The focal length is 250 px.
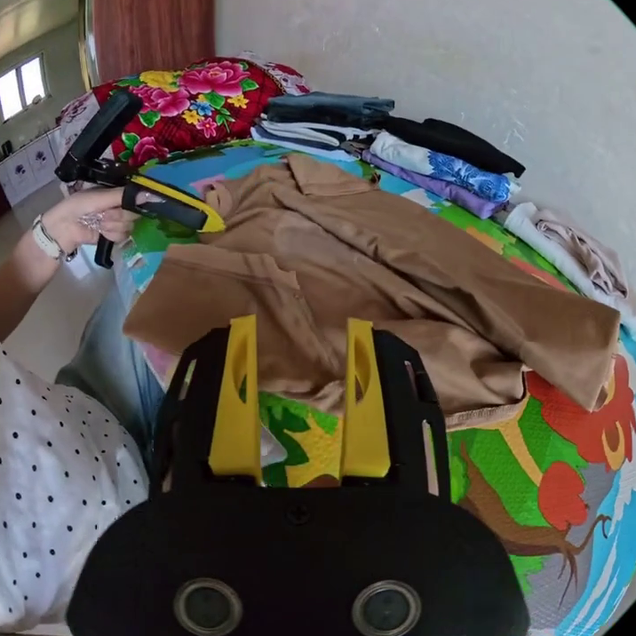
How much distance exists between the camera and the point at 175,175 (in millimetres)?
500

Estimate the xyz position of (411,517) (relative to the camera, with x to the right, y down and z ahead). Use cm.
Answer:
(2.2, 4.4, 4.3)

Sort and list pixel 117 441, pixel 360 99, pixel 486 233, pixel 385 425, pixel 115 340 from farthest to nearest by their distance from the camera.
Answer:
pixel 360 99 → pixel 486 233 → pixel 115 340 → pixel 117 441 → pixel 385 425

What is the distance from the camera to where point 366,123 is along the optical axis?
600 mm

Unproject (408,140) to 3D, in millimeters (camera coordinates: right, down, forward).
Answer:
(247, -467, 548)

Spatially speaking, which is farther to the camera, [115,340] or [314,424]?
[115,340]

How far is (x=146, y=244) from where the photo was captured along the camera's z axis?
33.4cm

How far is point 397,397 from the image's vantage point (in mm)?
78

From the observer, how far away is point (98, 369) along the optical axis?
0.35 m

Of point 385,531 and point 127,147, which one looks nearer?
point 385,531

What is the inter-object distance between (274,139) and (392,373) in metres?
0.88

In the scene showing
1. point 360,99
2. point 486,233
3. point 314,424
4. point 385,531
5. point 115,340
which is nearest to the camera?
point 385,531

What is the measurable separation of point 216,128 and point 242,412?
3.023ft

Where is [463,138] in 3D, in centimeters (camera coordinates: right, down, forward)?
(40.1, -48.1, 51.2)

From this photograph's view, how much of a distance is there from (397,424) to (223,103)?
103.0 centimetres

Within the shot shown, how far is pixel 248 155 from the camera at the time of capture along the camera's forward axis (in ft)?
2.03

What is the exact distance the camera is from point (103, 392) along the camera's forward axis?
345 millimetres

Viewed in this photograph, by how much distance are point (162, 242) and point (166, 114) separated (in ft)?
1.96

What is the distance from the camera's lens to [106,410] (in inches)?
12.20

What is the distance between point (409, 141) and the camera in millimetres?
547

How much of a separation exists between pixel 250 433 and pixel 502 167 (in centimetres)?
70.3

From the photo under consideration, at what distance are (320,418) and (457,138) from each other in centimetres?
73.7

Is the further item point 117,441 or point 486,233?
point 486,233
